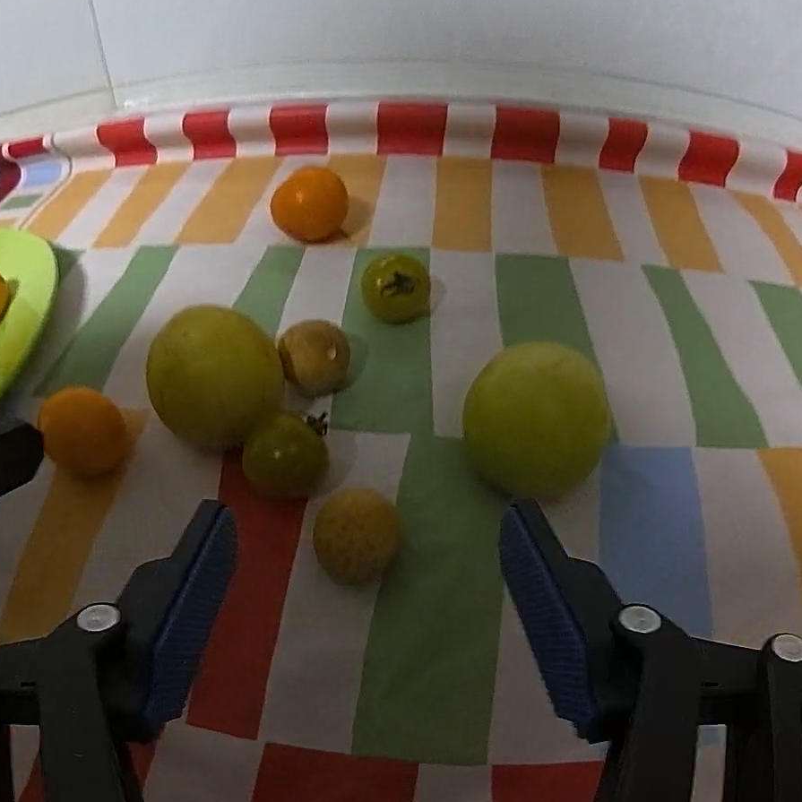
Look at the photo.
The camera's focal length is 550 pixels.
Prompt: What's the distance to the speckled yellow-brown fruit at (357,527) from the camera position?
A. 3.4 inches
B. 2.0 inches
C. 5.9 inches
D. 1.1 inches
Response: C. 5.9 inches

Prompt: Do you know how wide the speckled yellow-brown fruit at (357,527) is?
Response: 1.0 inches.

